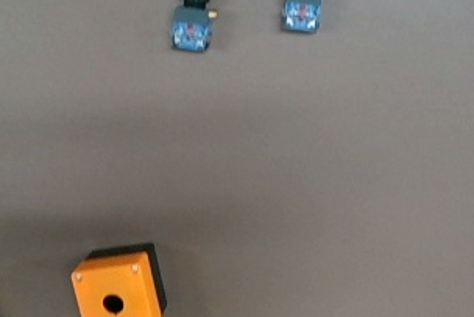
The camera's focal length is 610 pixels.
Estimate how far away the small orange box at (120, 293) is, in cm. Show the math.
Physical size ≈ 8.4 cm
Endpoints: (78, 302), (160, 285)
Size in the image = √((160 − 78)² + (302 − 285)²) = 84 px
Distance from the camera = focal length × physical size / size in the image = 610 × 8.4 / 84 = 61.0 cm
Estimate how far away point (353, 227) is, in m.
0.645
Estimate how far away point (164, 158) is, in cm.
63.5
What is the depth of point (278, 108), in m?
0.618
